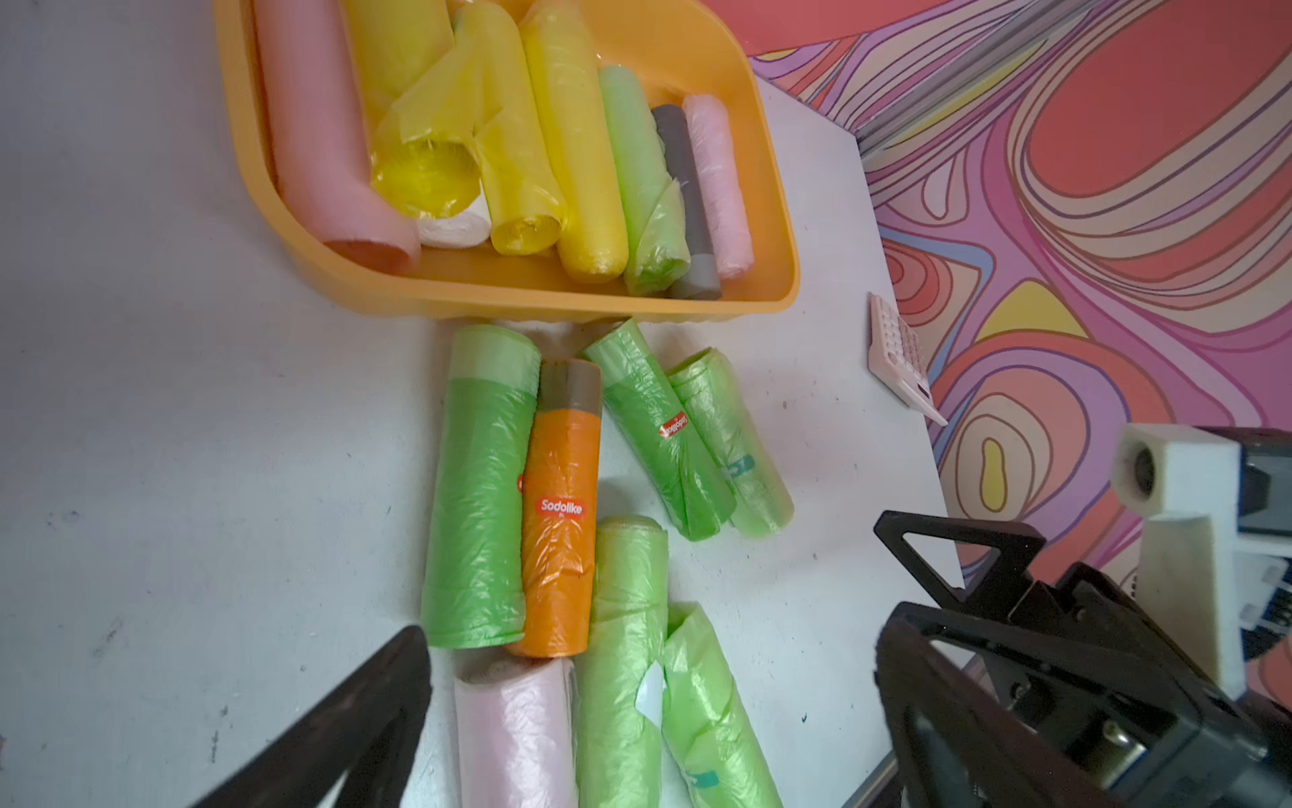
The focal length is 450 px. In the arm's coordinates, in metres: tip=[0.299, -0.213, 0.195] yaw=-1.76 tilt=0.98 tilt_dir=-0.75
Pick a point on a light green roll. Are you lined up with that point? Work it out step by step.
Light green roll: pixel (702, 380)
Where the gripper would land, going straight down: (449, 601)
Offset right in the image ≈ 0.151 m
Offset up in the image ≈ 0.128 m
Image right, in the arm's axes = (cos(yaw), sin(yaw)) = (cos(-1.76), sin(-1.76)) = (-0.188, -0.982)
Image up, in the arm's axes = (-sin(yaw), cos(yaw)) = (0.982, -0.188)
Move = offset right × image right + offset up × image up = 0.151 × (-0.188, -0.982) + 0.128 × (0.982, -0.188) = (0.097, -0.172) m
Target = tip + move = (0.299, -0.213) + (0.097, -0.172) = (0.396, -0.385) m
Distance to move = √(0.097² + (-0.172)²) = 0.197 m
Lined up (within 0.02 m)? 0.197 ≥ 0.02, so no
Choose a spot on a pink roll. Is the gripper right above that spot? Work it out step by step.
Pink roll: pixel (706, 113)
Where the gripper would land, going straight down: (449, 601)
Offset right in the image ≈ 0.155 m
Offset up in the image ≈ 0.344 m
Image right, in the arm's axes = (cos(yaw), sin(yaw)) = (cos(-1.76), sin(-1.76)) = (-0.188, -0.982)
Image up, in the arm's axes = (-sin(yaw), cos(yaw)) = (0.982, -0.188)
Move = offset right × image right + offset up × image up = 0.155 × (-0.188, -0.982) + 0.344 × (0.982, -0.188) = (0.309, -0.217) m
Target = tip + move = (0.299, -0.213) + (0.309, -0.217) = (0.608, -0.430) m
Distance to move = √(0.309² + (-0.217)²) = 0.378 m
Lined up (within 0.02 m)? 0.378 ≥ 0.02, so no
